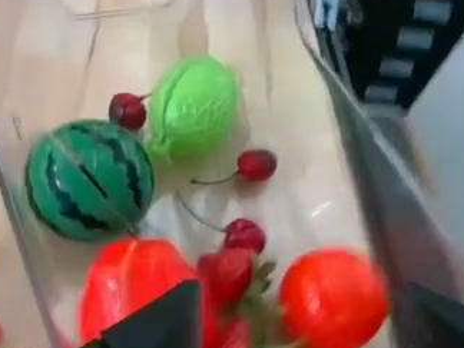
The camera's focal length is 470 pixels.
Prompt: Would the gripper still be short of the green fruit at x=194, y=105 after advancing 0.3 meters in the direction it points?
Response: Nope

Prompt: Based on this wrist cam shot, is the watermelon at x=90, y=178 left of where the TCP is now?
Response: Yep

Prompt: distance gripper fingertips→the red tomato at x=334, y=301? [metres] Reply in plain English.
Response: The gap is 0.116 meters.

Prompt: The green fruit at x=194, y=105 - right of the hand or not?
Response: Nope

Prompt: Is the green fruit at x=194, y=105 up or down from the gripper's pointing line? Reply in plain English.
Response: The gripper should go up.

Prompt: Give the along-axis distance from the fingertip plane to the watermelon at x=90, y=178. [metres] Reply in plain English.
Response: 0.104 meters forward.

